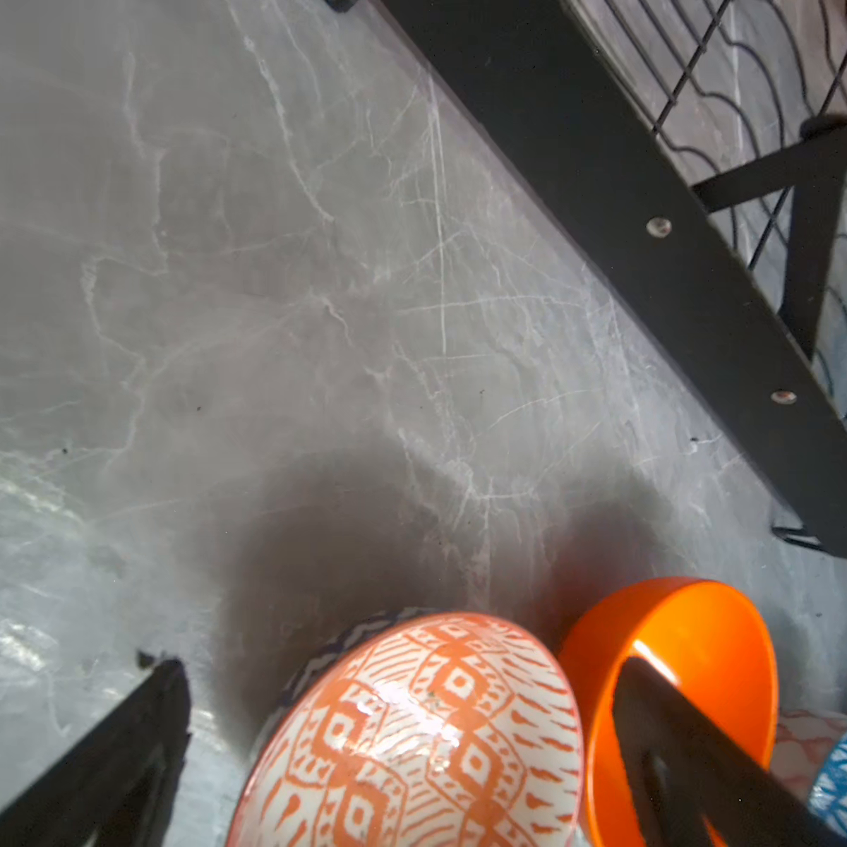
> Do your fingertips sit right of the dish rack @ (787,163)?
no
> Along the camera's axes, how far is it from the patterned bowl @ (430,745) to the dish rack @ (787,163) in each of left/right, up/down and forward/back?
right 10.1cm / up 18.0cm / back 3.7cm
